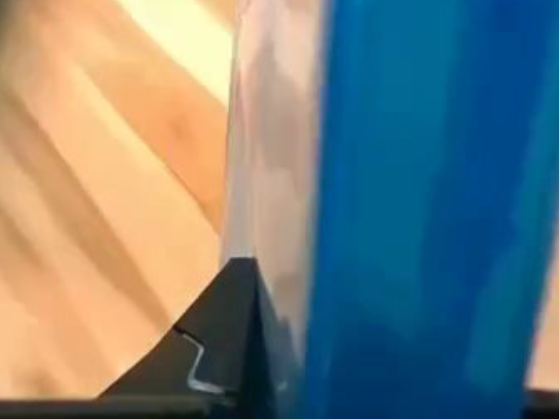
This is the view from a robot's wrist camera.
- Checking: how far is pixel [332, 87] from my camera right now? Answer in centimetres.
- 4.2cm.
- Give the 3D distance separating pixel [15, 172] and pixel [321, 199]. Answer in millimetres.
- 302mm.
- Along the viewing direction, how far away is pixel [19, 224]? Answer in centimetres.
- 30.0cm.
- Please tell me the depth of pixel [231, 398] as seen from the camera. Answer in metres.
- 0.059m.
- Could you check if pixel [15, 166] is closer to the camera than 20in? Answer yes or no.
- Yes.
